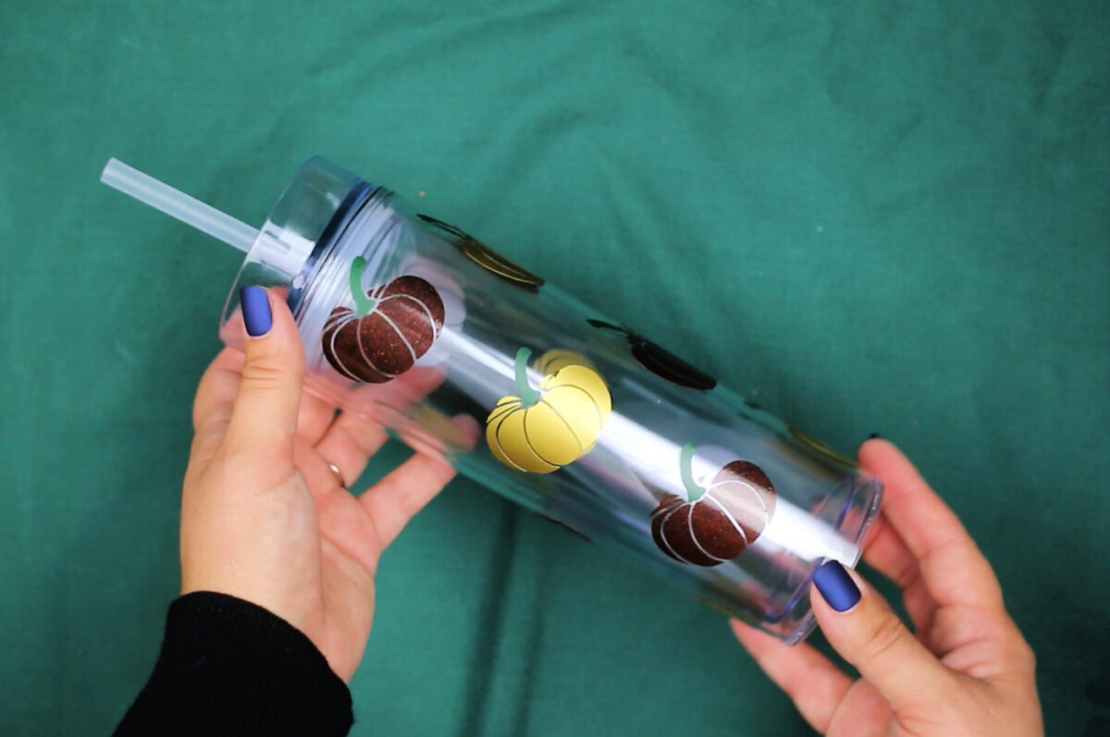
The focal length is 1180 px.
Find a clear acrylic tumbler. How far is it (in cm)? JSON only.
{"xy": [556, 402], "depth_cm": 35.2}
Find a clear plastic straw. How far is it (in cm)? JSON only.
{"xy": [178, 204], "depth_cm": 34.4}
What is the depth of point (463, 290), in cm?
36.1
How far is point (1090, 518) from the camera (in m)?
0.414
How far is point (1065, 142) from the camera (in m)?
0.427
